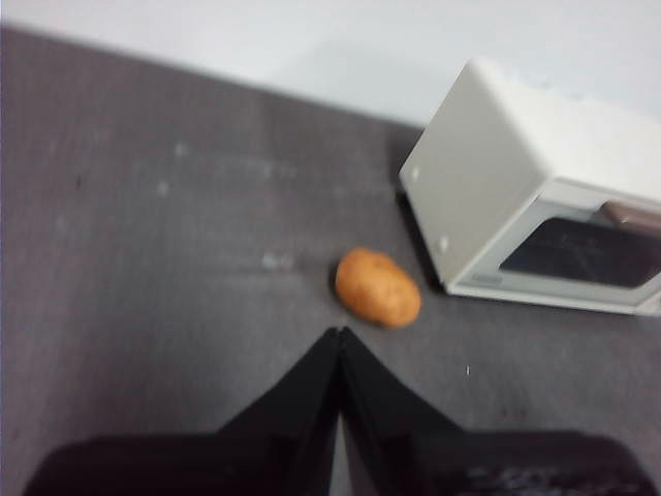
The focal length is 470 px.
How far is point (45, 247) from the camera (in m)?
0.396
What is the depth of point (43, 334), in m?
0.349
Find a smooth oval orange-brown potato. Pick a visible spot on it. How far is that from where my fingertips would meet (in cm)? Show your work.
Where the fingertips would meet: at (341, 361), depth ≈ 12.3 cm
Smooth oval orange-brown potato: at (379, 288), depth ≈ 45.3 cm
Ahead = object depth − fingertip depth = 45.3 − 12.3 = 33.0 cm
Right of the fingertips ≈ 3.9 cm
Down from the fingertips ≈ 0.9 cm
Straight-line distance = √(ahead² + right² + down²) = √(33.0² + 3.9² + 0.9²) = 33.2 cm
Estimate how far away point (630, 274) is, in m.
0.566
